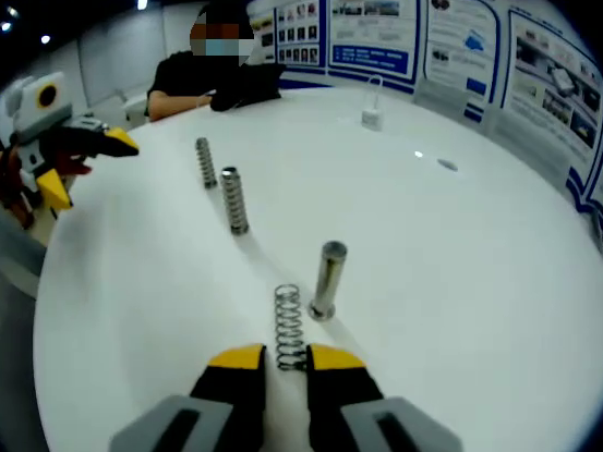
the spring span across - 1.6 centimeters.
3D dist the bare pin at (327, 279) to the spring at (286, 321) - 4.5 centimeters.
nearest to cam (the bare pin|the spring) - The bare pin.
